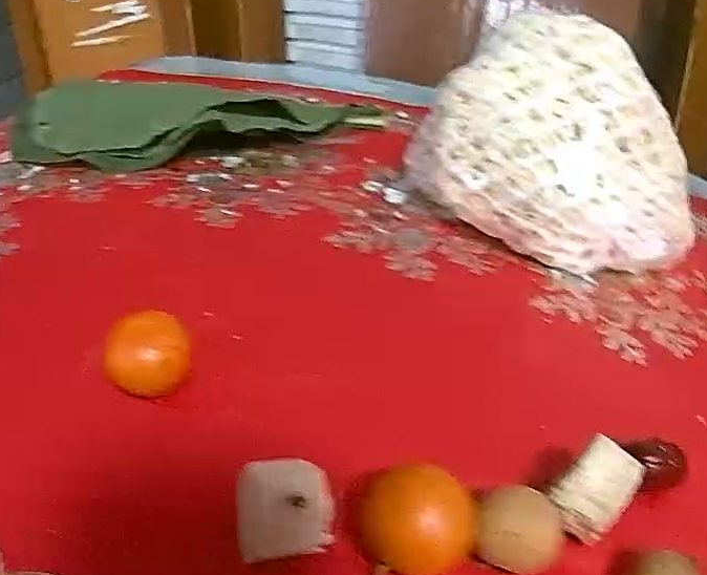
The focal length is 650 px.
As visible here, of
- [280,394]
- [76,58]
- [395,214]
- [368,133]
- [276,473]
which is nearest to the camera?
[276,473]

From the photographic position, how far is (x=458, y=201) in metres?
0.334

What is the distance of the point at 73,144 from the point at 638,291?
0.364 meters

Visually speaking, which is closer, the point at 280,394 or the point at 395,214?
the point at 280,394

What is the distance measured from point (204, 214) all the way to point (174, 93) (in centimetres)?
12.8

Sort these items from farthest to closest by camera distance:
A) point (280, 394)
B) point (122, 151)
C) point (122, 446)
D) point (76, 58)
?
point (76, 58)
point (122, 151)
point (280, 394)
point (122, 446)

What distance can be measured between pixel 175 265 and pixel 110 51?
37.04 inches

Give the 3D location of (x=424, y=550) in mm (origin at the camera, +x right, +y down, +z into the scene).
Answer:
(21, 68, 162)

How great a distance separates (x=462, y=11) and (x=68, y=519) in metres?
0.895

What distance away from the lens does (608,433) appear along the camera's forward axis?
0.238 m

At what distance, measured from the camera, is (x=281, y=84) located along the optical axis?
0.568 metres

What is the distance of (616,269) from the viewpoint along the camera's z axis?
0.331 meters

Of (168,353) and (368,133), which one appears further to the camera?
(368,133)

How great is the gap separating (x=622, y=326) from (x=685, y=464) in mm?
98

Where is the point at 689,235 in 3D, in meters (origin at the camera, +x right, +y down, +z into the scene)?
(0.197, -0.045, 0.346)

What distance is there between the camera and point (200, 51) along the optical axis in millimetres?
1023

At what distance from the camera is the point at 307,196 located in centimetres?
37.1

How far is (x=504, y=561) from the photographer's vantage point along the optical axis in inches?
6.79

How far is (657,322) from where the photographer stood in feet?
1.008

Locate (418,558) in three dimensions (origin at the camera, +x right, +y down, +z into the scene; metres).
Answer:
(0.019, 0.071, 0.162)

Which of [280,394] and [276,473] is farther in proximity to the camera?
[280,394]

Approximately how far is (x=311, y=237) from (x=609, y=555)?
0.684 ft

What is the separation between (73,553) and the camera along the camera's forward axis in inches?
6.76
